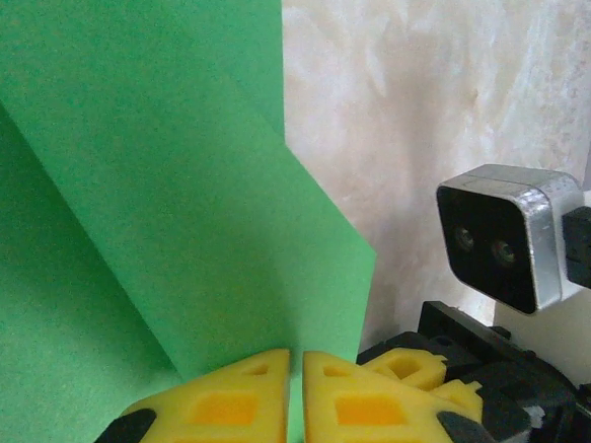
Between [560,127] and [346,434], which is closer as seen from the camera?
[346,434]

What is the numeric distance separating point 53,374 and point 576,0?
39.7cm

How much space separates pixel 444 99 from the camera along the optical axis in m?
0.17

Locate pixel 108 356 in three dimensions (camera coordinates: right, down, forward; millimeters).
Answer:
(-40, 29, 84)

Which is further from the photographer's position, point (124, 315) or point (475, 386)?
point (475, 386)

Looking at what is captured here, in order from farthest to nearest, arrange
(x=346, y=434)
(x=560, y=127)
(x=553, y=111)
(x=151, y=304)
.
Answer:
(x=560, y=127)
(x=553, y=111)
(x=151, y=304)
(x=346, y=434)

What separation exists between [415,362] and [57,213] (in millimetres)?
124

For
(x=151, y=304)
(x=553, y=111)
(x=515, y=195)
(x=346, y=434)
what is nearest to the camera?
(x=346, y=434)

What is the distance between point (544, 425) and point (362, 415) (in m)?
0.09

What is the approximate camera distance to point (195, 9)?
83 millimetres

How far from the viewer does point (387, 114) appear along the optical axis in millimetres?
144

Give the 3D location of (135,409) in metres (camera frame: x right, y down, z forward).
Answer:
(-0.026, 0.030, 0.064)

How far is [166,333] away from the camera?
81 mm

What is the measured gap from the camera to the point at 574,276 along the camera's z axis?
12.0 cm

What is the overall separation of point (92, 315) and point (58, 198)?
2.5 cm

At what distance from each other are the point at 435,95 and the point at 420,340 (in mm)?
100

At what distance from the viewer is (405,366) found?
0.479 feet

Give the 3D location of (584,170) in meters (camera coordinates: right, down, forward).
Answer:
(0.348, -0.061, 0.478)

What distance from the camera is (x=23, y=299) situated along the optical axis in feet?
0.23

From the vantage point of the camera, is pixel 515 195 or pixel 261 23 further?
pixel 515 195

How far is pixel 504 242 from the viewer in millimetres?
127

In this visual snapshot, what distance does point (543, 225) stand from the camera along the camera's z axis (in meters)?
0.12
